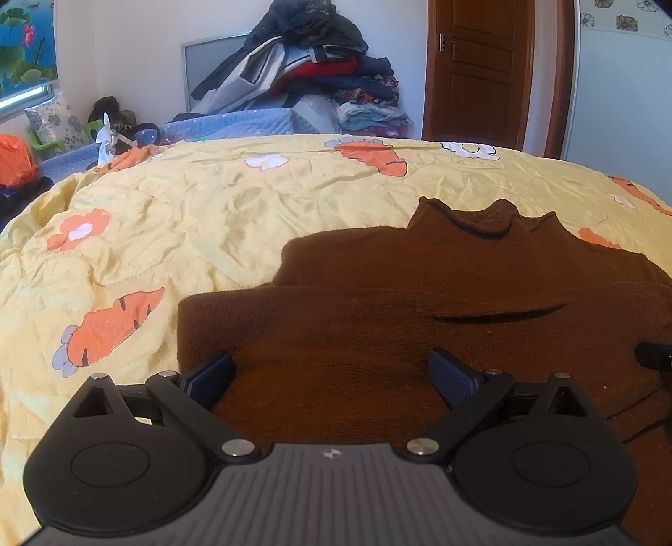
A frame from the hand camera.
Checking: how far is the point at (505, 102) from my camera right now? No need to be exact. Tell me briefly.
Seen from the camera, the point at (505, 102) lies at a depth of 2018 millimeters.
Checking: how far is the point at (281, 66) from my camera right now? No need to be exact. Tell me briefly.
Seen from the camera, the point at (281, 66) lies at a depth of 1447 millimeters.
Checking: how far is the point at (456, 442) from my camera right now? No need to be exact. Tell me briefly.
Seen from the camera, the point at (456, 442) lies at a depth of 61 millimeters.
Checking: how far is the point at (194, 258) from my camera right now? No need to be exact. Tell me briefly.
Seen from the camera, the point at (194, 258) lies at a depth of 220 millimeters.
